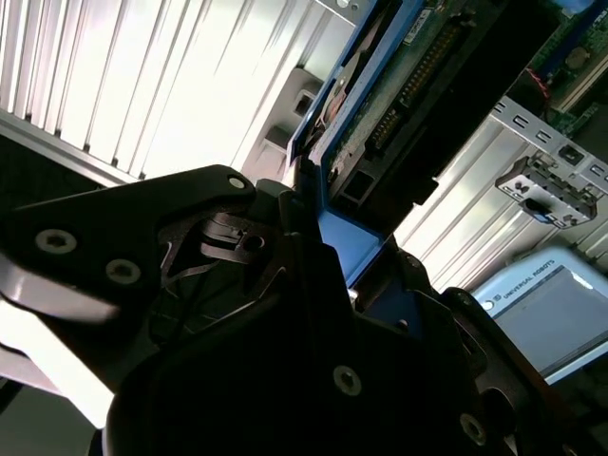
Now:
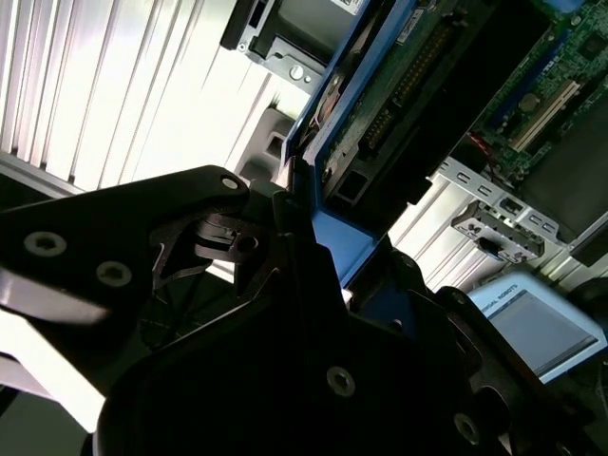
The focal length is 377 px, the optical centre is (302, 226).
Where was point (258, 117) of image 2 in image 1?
[284, 80]
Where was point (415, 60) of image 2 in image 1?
moved
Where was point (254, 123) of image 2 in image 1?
[278, 87]
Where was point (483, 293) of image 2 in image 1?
[515, 270]
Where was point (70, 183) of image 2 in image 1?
[85, 152]
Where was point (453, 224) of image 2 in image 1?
[497, 184]
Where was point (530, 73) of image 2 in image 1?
[579, 25]
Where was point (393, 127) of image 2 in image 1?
moved
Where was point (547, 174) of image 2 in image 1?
[594, 135]
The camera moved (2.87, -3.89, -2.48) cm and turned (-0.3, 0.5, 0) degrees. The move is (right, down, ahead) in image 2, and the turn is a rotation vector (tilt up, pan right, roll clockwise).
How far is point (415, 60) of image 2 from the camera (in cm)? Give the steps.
Match in image 1: it moved, so can't triangulate
Depth ≈ 11.3 cm
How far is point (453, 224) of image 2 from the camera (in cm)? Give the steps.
Match in image 1: (497, 184)
Lens distortion: small
Without the rotation = (497, 184) rotated by (0.3, -0.5, 0) degrees = (493, 182)
Parallax in y = 182 - 224 = -42 px
Pixels from centre = 182 - 226 = -44 px
Depth = (focal length × move down - pixels from centre × move ahead) / parallax = (377 × (-3.89) - (-44) × (-2.48)) / (-42) = (-1466.53 - 109.12) / (-42) = -1575.65 / (-42) = 37.5 cm
